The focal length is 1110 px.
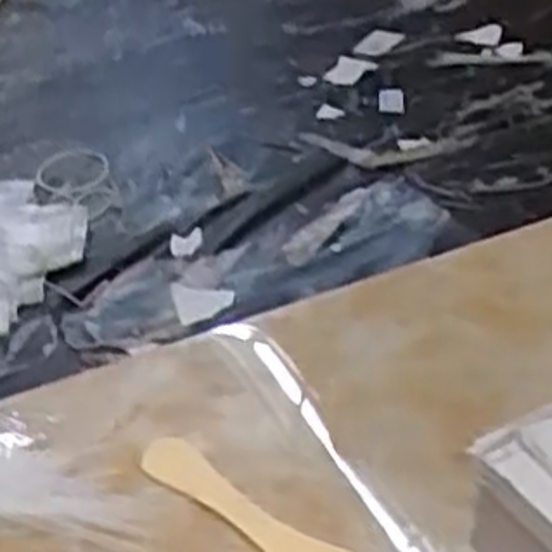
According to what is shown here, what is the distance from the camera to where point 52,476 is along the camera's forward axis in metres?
0.588

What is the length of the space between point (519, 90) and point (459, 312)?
0.392 meters

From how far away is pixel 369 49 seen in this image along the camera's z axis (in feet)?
3.912

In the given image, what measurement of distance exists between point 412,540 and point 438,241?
1.067 ft

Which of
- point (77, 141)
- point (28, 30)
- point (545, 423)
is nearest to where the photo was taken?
point (545, 423)

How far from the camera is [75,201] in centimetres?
90.1

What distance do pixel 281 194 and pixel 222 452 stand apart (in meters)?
0.370

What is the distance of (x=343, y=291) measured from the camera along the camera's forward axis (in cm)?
75.5

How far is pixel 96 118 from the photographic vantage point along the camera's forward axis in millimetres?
1082

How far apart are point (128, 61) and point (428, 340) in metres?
0.568

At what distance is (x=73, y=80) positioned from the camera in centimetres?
119.6

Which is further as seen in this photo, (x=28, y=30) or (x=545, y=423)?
(x=28, y=30)

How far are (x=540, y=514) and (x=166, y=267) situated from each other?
47.2 cm

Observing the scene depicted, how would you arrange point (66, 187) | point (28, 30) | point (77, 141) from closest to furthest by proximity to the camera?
1. point (66, 187)
2. point (77, 141)
3. point (28, 30)

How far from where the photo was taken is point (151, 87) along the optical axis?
1.122 m

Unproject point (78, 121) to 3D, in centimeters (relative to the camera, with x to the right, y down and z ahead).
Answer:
(-19.2, -14.9, 109.4)

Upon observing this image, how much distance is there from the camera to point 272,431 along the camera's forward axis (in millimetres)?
632

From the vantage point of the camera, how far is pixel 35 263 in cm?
82.4

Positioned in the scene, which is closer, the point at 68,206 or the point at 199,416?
the point at 199,416

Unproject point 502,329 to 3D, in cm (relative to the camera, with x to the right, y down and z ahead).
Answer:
(14.3, 3.4, 70.5)

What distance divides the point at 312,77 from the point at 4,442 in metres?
0.640

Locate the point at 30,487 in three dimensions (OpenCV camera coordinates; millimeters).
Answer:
(-130, 111, 574)

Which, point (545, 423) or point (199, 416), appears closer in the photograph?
point (545, 423)
